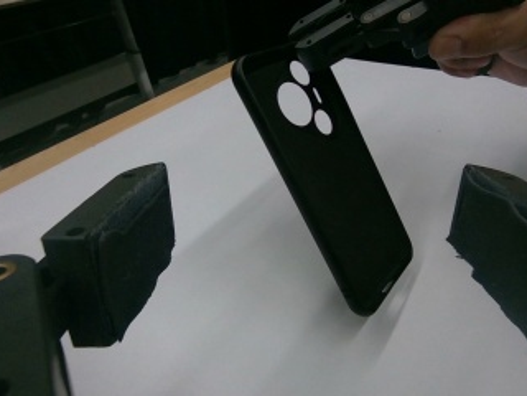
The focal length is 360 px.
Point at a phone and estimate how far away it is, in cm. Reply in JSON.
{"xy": [320, 154], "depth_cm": 21.8}
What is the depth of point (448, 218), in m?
0.30
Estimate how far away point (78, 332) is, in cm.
7.1
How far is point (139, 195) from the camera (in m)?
0.08
